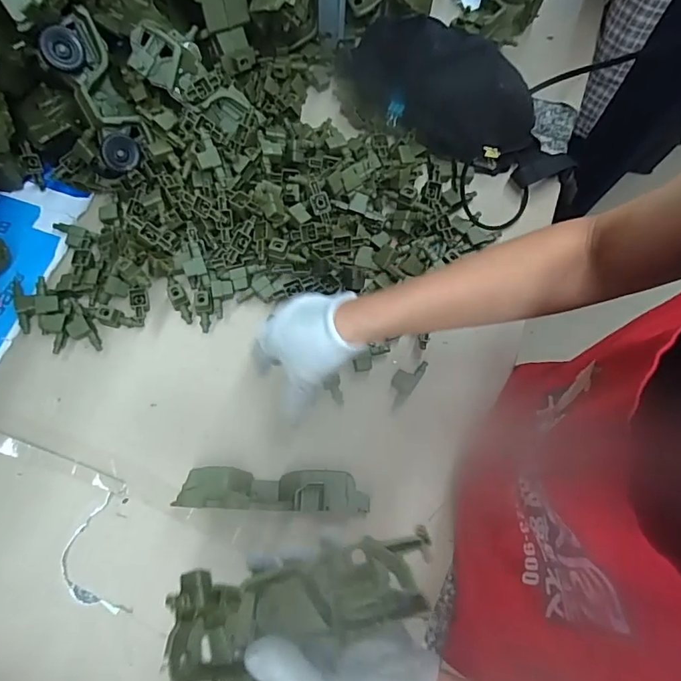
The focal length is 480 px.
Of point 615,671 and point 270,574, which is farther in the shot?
point 270,574

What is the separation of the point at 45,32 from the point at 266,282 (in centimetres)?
34.6

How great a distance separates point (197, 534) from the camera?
49.0 cm

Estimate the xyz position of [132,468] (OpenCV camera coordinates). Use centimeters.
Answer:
(-22.6, 13.9, 50.8)

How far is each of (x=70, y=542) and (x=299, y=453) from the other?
25.2 centimetres

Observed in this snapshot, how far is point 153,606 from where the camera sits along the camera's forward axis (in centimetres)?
46.5

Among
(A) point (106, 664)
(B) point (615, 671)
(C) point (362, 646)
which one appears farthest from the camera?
(A) point (106, 664)

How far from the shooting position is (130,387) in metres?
0.537

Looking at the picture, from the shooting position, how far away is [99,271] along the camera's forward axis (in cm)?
56.6

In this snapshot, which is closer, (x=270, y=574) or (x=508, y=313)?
(x=270, y=574)

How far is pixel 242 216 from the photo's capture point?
0.571 metres

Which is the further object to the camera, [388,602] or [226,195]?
[226,195]

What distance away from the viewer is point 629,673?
226mm

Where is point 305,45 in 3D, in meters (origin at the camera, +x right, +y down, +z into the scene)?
(-0.052, -0.423, 0.692)

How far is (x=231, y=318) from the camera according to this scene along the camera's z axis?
571mm

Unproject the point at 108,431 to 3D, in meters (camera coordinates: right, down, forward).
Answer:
(-0.258, 0.101, 0.519)

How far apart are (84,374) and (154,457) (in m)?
0.130

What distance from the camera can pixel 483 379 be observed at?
1.718ft

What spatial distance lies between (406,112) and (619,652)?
600 millimetres

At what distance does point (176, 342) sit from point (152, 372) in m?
0.044

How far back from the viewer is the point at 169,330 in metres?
0.563

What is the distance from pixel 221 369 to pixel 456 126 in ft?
1.439

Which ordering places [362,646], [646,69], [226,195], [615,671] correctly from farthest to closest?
1. [646,69]
2. [226,195]
3. [362,646]
4. [615,671]
